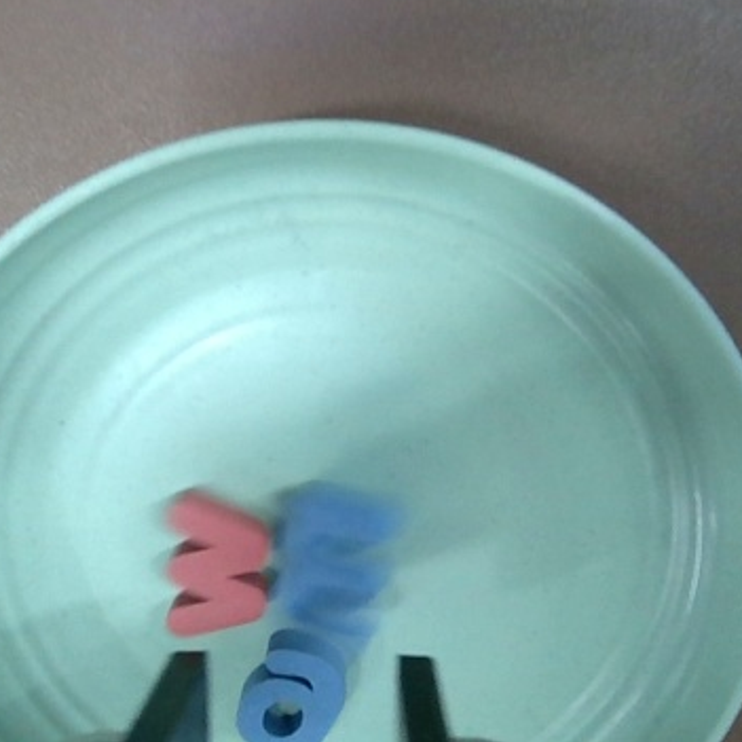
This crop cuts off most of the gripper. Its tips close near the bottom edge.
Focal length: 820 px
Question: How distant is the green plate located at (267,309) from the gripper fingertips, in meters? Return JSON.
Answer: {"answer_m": 0.09}

